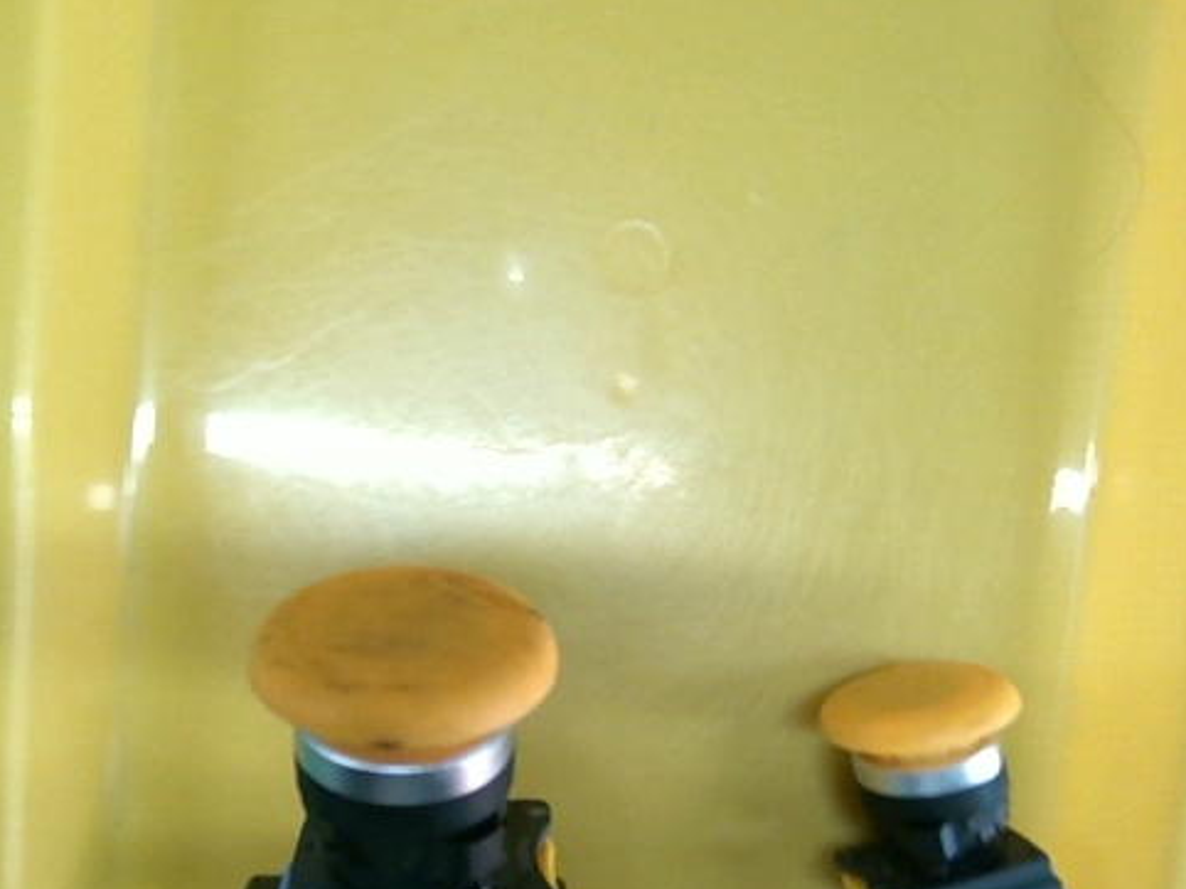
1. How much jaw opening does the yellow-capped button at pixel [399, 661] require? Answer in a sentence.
A grasp on the yellow-capped button at pixel [399, 661] requires a jaw opening of about 0.040 meters.
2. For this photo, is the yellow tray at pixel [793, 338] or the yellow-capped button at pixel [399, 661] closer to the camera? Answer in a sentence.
Of the yellow tray at pixel [793, 338] and the yellow-capped button at pixel [399, 661], the one in front from the camera's view is the yellow-capped button.
